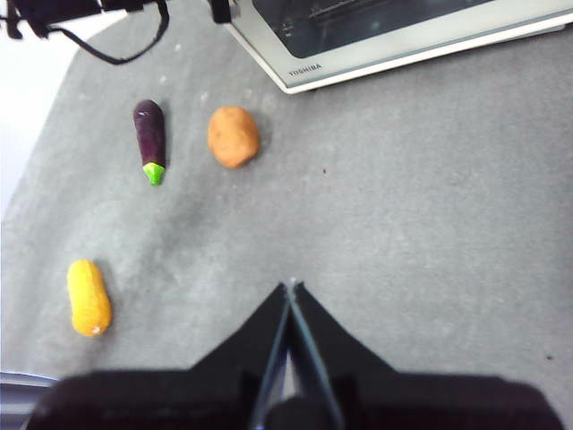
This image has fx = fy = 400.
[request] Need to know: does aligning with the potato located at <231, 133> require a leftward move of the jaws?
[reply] yes
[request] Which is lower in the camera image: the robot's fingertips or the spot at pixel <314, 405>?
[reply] the spot at pixel <314, 405>
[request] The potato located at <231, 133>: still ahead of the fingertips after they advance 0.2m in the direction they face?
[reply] yes
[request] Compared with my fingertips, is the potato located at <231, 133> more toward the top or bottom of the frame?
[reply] top
